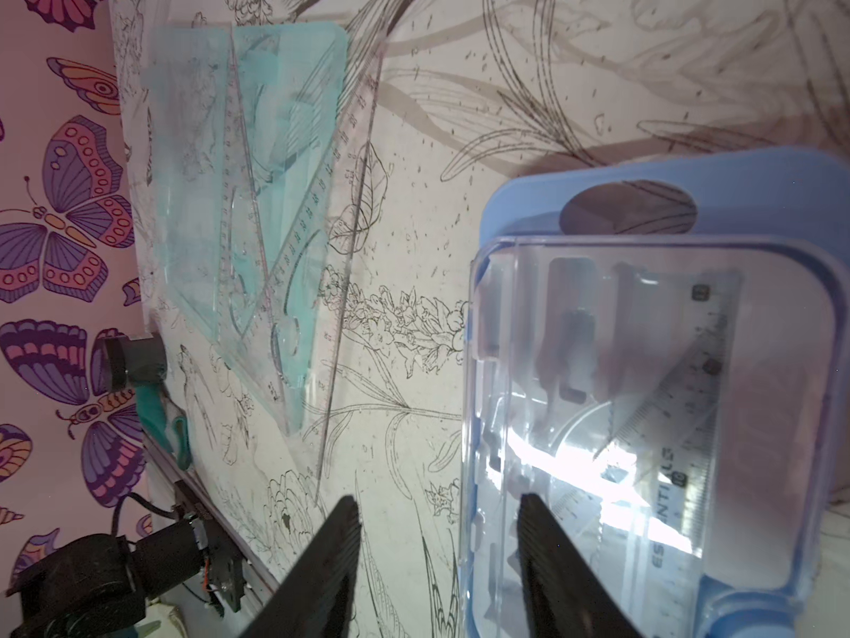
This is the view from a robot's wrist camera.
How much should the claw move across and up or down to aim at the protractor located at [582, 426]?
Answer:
right 49 mm and up 0 mm
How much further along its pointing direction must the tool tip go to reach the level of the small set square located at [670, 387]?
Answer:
24 mm
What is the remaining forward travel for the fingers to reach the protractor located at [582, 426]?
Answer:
32 mm
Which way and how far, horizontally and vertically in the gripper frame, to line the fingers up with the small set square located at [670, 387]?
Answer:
right 68 mm and up 22 mm
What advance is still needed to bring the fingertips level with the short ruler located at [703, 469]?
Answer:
11 mm
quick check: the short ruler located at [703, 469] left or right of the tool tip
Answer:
right
